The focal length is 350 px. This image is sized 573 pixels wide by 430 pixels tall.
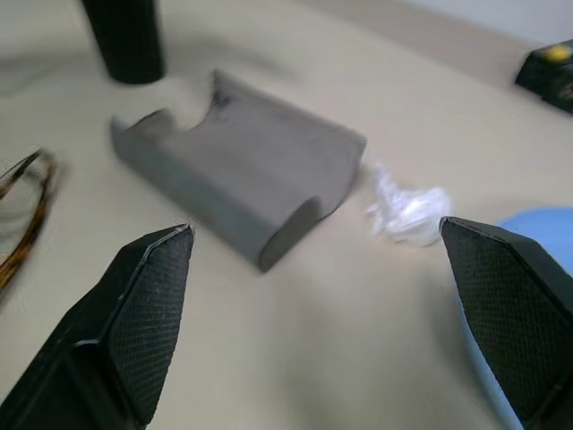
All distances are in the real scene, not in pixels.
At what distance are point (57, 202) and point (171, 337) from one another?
199 millimetres

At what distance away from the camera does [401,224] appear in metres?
0.210

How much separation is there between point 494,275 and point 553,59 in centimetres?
42.0

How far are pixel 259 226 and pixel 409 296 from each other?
0.092 meters

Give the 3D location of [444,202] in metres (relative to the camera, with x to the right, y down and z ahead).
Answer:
(0.100, -0.008, 0.219)

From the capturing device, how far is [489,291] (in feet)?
0.251

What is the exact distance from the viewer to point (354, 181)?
0.265 meters

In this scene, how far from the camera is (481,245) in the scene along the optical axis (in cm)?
8.0

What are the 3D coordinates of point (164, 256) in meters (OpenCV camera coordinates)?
(-0.026, 0.009, 0.078)

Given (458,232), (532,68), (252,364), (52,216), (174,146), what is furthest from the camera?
(532,68)

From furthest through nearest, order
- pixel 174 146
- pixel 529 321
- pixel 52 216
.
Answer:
pixel 174 146 > pixel 52 216 > pixel 529 321

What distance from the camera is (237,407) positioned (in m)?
0.150

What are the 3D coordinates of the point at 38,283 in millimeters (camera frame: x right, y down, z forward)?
(-133, 37, 189)

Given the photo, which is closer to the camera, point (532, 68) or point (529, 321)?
point (529, 321)

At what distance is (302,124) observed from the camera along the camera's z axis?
0.253 m

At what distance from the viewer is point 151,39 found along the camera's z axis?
0.329 m

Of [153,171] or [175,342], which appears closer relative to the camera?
[175,342]

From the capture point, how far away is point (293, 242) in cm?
21.3

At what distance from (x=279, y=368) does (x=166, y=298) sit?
0.103m

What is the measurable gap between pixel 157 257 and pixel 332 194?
0.595 ft

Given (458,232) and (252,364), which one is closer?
(458,232)

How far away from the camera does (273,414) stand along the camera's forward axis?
149 millimetres

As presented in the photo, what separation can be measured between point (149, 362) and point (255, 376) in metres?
0.103
